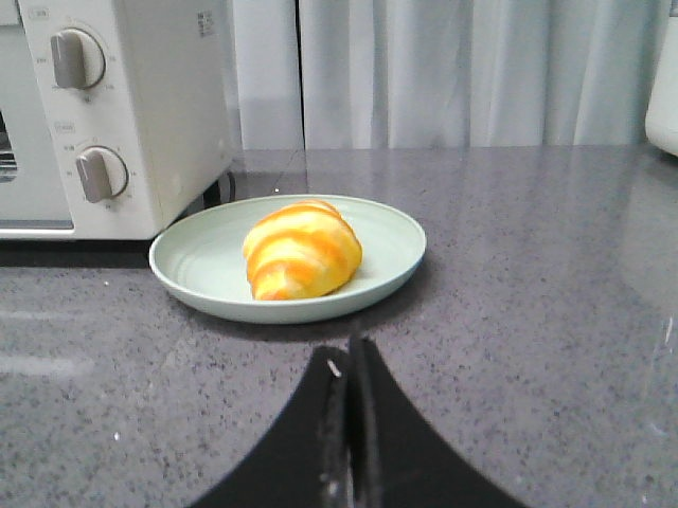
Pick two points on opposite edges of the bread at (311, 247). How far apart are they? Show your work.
Actual size ≈ 7.5 cm
Edges: (247, 269), (354, 234)
Size in pixels = √((354 - 247)² + (269 - 234)²) = 113 px
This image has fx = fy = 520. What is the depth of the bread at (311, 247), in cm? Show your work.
Depth = focal length × actual size / size in pixels = 520 × 7.5 / 113 = 34.5 cm
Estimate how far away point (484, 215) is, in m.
0.490
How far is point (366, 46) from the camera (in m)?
0.695
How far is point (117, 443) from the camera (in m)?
0.237
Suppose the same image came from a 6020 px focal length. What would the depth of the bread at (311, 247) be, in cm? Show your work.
Depth = focal length × actual size / size in pixels = 6020 × 7.5 / 113 = 399.6 cm
